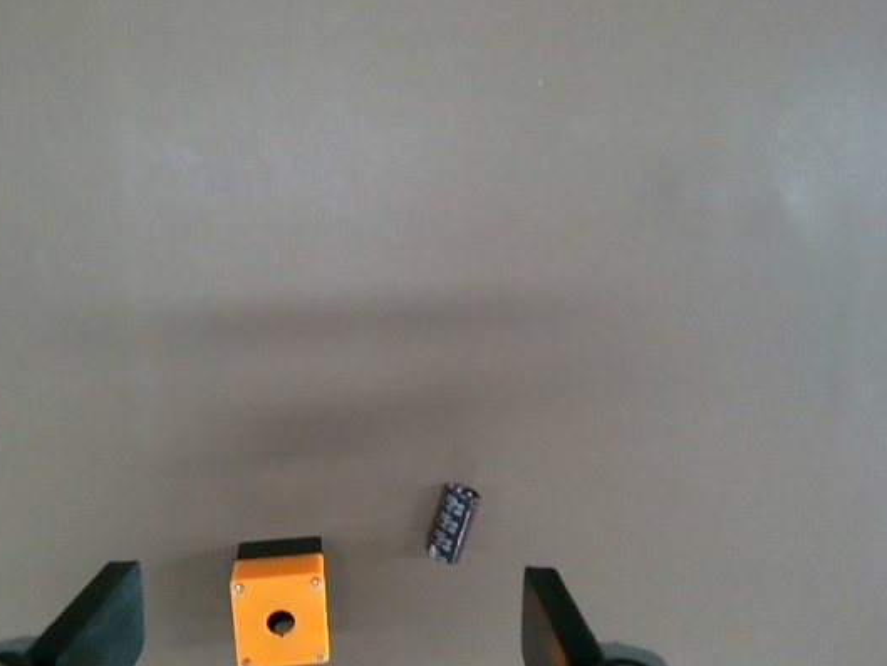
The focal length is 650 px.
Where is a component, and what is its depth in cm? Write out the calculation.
Pixel: (453, 522)
Edge pixels: (438, 561), (464, 485)
Size in the image = √((464 - 438)² + (561 - 485)²) = 80 px
Physical size ≈ 6.8 cm
Distance from the camera = focal length × physical size / size in the image = 650 × 6.8 / 80 = 55.2 cm
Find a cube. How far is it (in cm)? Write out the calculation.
Pixel: (280, 608)
Edge pixels: (232, 608), (327, 602)
Size in the image = √((327 - 232)² + (608 - 602)²) = 95 px
Physical size ≈ 7.3 cm
Distance from the camera = focal length × physical size / size in the image = 650 × 7.3 / 95 = 49.9 cm
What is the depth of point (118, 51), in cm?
46.8
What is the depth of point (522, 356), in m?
0.55
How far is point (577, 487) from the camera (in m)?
0.58
